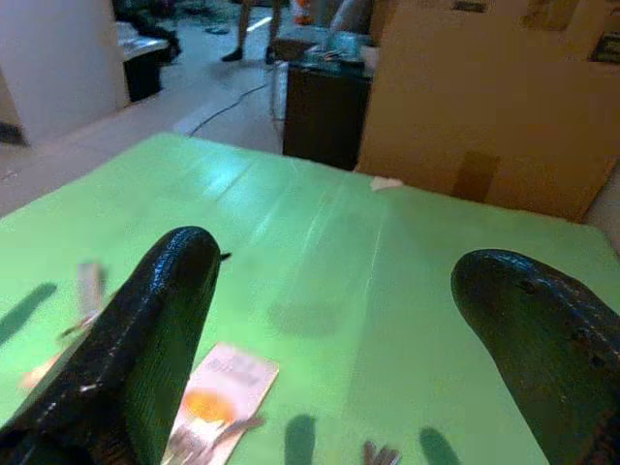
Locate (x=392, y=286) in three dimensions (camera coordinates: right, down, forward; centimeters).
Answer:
(7.7, 5.3, 36.2)

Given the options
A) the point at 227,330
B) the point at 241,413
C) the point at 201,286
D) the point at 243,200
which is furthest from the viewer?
the point at 243,200

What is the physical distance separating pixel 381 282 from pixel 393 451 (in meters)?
0.155

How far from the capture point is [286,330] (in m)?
0.305

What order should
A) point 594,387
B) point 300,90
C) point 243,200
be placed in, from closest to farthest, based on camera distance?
point 594,387 < point 243,200 < point 300,90

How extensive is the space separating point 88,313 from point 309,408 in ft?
0.586

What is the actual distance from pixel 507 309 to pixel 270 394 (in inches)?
8.27

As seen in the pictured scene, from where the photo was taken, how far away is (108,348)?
5.8 cm

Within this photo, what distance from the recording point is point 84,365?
0.056 meters

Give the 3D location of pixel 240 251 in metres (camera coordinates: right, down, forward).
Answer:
(-0.066, 0.022, 0.380)

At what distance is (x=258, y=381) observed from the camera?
0.264 meters

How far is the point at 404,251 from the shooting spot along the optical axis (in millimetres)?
409

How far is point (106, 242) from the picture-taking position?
1.211ft

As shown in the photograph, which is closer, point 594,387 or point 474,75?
point 594,387

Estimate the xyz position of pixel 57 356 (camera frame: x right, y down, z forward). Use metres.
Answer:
(-0.168, 0.085, 0.264)

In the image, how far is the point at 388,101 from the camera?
1.726 feet

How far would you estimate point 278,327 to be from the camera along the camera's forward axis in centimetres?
30.7

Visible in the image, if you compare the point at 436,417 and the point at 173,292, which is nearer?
the point at 173,292

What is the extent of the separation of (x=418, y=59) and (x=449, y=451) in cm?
42.6

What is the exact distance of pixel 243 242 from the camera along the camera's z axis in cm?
39.2

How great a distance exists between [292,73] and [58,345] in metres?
0.807

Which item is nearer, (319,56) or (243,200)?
(243,200)

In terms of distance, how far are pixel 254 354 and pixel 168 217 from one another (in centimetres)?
20.0
